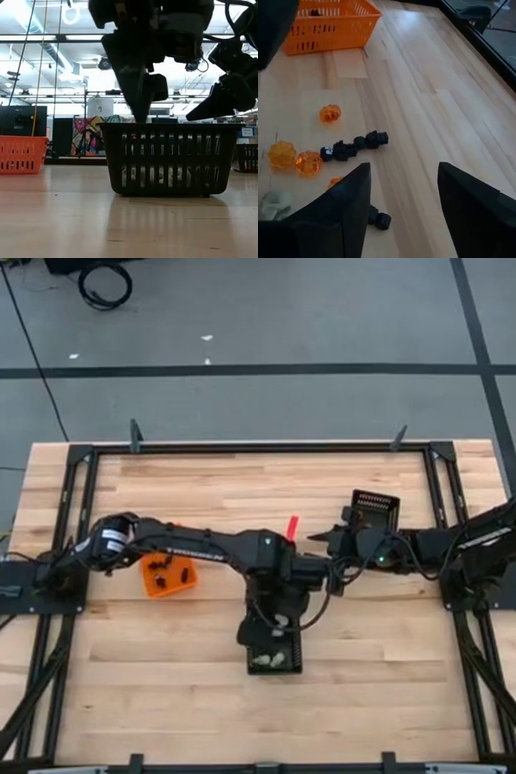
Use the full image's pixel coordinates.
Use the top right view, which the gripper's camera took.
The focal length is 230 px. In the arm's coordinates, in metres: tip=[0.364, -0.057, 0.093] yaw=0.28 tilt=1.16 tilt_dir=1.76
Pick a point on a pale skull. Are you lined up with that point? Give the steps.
Pale skull: pixel (276, 204)
Where the gripper would land if lowered vertically: (369, 244)
Gap right in the image: about -0.071 m
Gap up in the image: about 0.016 m
Image right, in the arm's axes = (cos(yaw), sin(yaw)) = (cos(0.28), sin(0.28)) = (0.961, 0.276)
Image up, in the arm's axes = (-sin(yaw), cos(yaw)) = (-0.276, 0.961)
Move = gap right * image right + gap up * image up = -0.071 * (0.961, 0.276) + 0.016 * (-0.276, 0.961) = (-0.073, -0.004) m
New position = tip + move = (0.364, -0.057) + (-0.073, -0.004) = (0.291, -0.061) m
Distance to move = sqrt((-0.073)^2 + (-0.004)^2) = 0.073 m
Lined up (within 0.02 m)? 0.073 >= 0.02, so no
